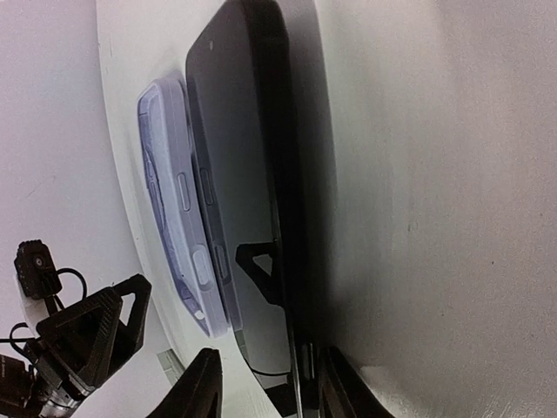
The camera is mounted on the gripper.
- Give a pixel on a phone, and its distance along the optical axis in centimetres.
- (253, 200), 8.1 cm
